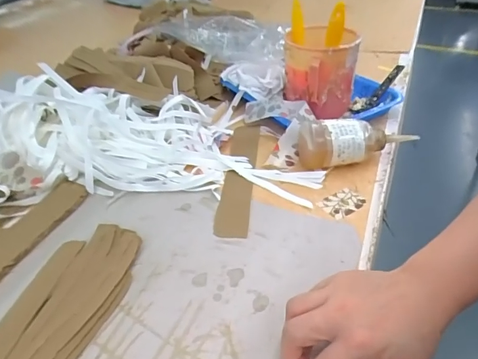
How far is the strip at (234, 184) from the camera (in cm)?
53.8
